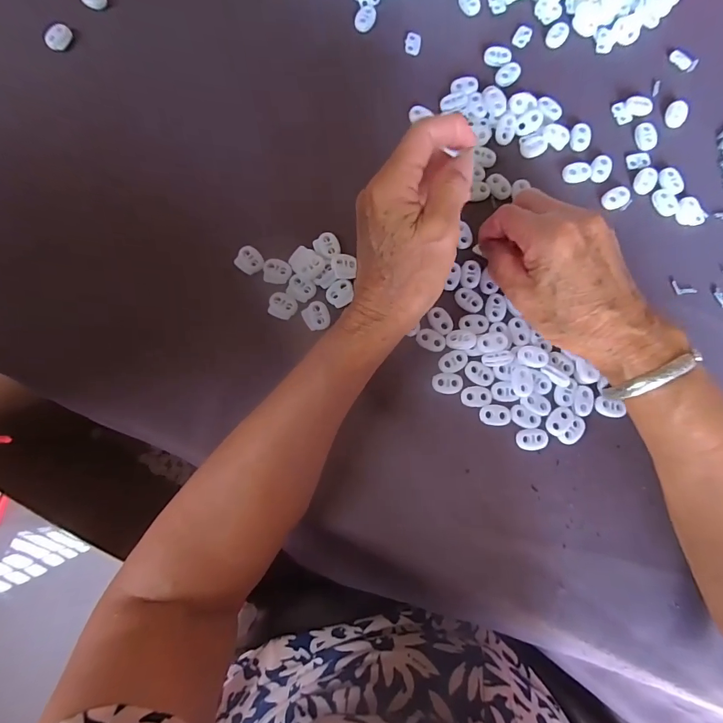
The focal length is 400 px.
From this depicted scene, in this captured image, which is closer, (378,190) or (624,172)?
(378,190)

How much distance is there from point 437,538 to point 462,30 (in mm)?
426

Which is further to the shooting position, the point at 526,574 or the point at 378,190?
the point at 526,574

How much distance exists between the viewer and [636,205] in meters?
0.322

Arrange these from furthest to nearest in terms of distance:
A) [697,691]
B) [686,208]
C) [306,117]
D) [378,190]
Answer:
[306,117] → [686,208] → [697,691] → [378,190]

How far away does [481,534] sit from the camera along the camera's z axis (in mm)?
289

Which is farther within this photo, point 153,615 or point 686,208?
point 686,208

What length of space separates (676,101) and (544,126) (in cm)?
11.7

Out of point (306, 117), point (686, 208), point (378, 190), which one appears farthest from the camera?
point (306, 117)

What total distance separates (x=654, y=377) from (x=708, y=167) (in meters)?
0.230

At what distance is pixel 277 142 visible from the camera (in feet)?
1.211

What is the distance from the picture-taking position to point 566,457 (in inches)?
11.45

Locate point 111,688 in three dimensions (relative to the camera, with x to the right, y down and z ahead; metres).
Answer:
(-0.123, 0.162, 0.196)

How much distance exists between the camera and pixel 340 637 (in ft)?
1.069

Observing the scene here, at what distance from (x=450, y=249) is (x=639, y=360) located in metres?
0.128

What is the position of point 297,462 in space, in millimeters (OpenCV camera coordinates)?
(-40, 62, 245)

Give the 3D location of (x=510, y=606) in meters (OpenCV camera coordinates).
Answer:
(0.108, 0.179, 0.290)

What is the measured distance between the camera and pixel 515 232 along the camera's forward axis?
0.264 metres

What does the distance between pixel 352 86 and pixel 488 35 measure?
0.411 feet

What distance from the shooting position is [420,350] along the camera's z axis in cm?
30.0

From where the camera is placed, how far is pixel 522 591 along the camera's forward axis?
28.7cm

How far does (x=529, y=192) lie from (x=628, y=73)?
0.187m

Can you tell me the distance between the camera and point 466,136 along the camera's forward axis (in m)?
0.239
